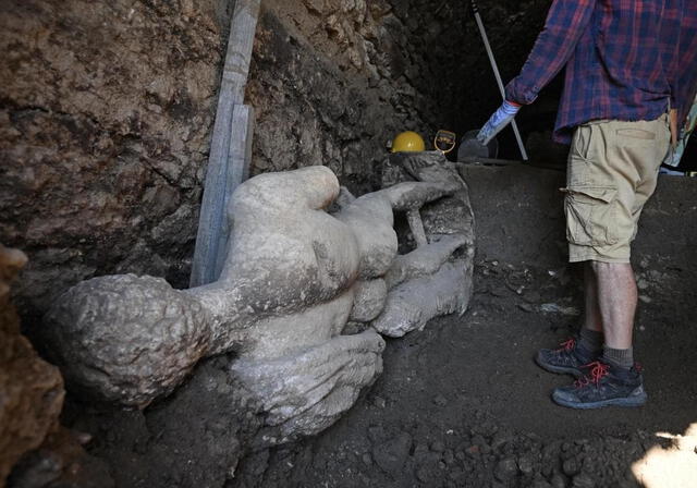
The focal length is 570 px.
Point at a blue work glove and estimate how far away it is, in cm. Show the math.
Location: (498, 121)
Edges: (479, 141), (515, 104)
Apparent size = sqrt((515 - 479)^2 + (141 - 104)^2) = 52 px
Actual size ≈ 19.9 cm
Distance = focal length * actual size / apparent size = 570 * 19.9 / 52 = 218.1 cm
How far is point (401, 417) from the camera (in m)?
1.841
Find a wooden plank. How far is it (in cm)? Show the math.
Location: (234, 174)
Edges: (217, 277), (245, 105)
Apparent size = sqrt((245 - 217)^2 + (277 - 105)^2) = 174 px
Actual size ≈ 57.1 cm
Distance = focal length * actual size / apparent size = 570 * 57.1 / 174 = 187.1 cm
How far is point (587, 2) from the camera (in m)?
1.873
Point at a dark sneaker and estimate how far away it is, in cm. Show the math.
Location: (603, 388)
Edges: (552, 394), (643, 383)
Apparent size = sqrt((643 - 552)^2 + (394 - 383)^2) = 92 px
Actual size ≈ 31.1 cm
Distance = focal length * actual size / apparent size = 570 * 31.1 / 92 = 192.7 cm
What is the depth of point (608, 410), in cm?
190.9
